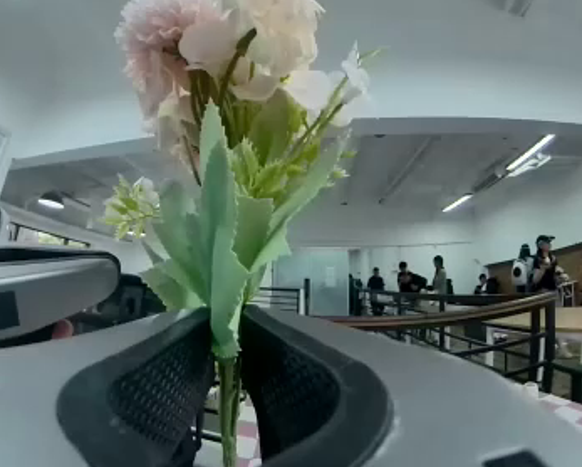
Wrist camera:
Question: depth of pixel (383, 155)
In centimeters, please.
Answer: 429.1 centimeters

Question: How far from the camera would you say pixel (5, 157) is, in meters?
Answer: 1.509 meters

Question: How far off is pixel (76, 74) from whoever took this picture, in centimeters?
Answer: 181.3 centimeters

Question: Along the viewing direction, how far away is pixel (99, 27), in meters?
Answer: 1.565 meters

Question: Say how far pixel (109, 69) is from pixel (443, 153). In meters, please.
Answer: 5.045 meters

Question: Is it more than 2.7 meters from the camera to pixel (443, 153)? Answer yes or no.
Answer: yes

